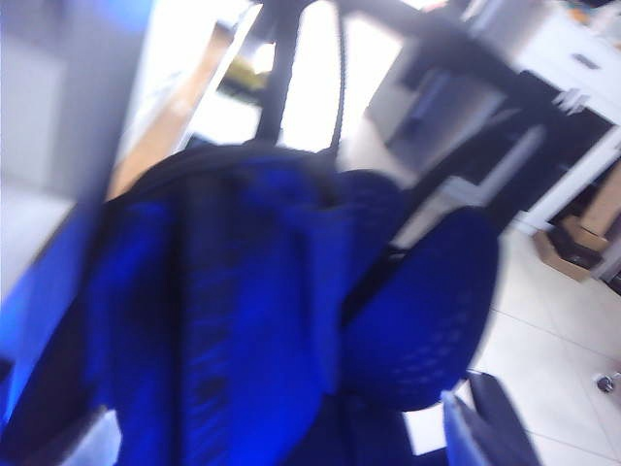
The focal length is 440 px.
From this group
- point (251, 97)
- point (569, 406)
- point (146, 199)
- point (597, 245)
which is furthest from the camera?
point (597, 245)

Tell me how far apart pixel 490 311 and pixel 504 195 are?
0.186 m

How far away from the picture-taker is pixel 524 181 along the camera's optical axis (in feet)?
2.272

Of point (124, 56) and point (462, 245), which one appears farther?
point (462, 245)

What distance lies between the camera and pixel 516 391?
1.792 meters

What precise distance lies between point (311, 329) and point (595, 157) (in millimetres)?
2740

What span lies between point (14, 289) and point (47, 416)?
107mm

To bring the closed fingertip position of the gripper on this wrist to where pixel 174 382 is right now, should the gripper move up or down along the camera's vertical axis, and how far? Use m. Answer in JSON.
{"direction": "down", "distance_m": 0.076}

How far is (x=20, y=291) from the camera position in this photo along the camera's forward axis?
34.9cm

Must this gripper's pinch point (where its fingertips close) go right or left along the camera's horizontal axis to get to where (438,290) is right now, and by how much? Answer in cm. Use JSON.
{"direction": "right", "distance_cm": 18.0}

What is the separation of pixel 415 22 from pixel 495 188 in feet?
0.916

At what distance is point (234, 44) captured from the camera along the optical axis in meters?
0.985

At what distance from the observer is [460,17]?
637 millimetres

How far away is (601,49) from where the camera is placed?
91.58 inches

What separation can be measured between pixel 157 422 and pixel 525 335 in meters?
2.133

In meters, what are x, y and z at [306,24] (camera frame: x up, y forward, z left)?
(0.267, 0.564, 0.016)

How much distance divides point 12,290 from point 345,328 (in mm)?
447

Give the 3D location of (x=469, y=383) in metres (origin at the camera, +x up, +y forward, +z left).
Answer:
(-0.228, 0.672, -0.229)

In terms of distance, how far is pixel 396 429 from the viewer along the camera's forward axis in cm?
75.3

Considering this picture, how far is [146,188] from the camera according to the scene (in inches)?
11.57

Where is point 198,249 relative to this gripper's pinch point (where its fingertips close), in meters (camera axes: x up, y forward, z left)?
(0.027, 0.219, 0.077)

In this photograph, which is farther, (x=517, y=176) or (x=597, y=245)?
(x=597, y=245)

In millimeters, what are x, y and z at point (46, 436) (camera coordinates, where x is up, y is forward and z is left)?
(-158, 345, 213)

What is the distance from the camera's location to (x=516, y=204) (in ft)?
2.277

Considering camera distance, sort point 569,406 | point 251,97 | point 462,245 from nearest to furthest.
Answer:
1. point 462,245
2. point 251,97
3. point 569,406

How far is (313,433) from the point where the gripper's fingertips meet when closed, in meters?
0.632

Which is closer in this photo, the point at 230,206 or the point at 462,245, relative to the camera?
the point at 230,206
